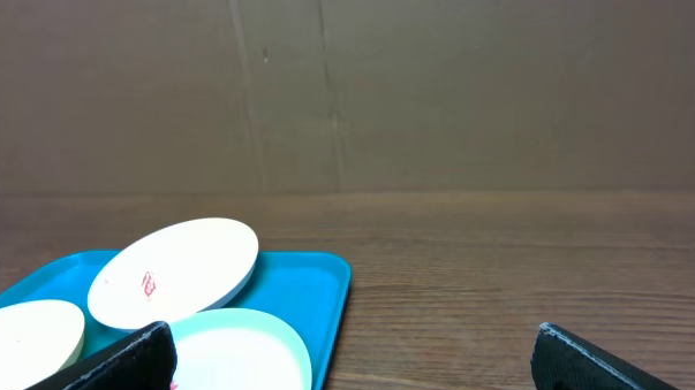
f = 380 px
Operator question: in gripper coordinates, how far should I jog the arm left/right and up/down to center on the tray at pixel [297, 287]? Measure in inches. 2.4 to the left, 7.3 down
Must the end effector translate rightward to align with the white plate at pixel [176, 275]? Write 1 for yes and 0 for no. 0
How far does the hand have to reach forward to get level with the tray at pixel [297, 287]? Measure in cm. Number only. 27.0
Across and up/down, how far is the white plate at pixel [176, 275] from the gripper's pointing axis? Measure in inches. 8.3 to the left, 7.5 down
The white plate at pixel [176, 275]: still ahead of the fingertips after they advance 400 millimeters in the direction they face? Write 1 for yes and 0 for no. 0
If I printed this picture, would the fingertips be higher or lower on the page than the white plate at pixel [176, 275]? lower
